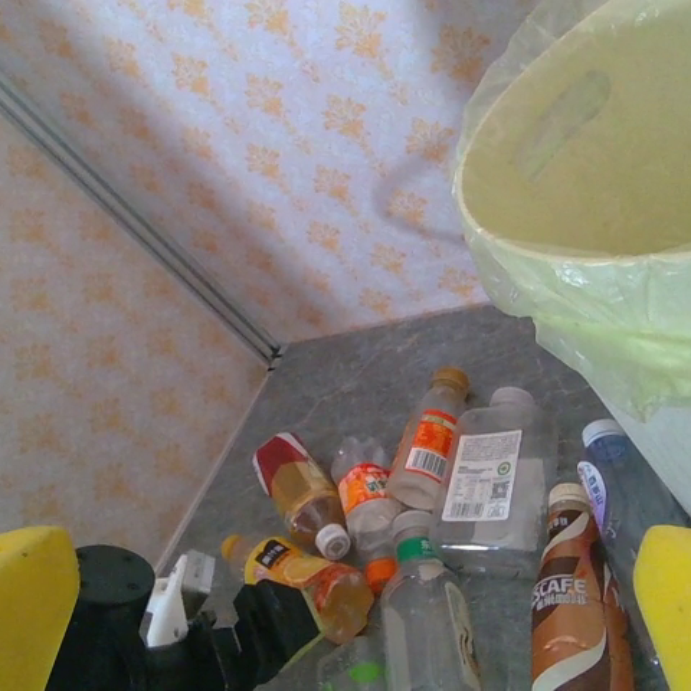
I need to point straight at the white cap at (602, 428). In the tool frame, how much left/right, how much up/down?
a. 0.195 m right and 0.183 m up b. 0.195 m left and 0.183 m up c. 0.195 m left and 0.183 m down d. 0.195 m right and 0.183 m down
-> d.
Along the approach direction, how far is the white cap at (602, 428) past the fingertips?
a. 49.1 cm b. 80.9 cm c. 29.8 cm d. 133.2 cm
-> c.
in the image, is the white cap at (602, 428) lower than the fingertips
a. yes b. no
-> b.
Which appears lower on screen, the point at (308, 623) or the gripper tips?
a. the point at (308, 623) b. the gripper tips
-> a.
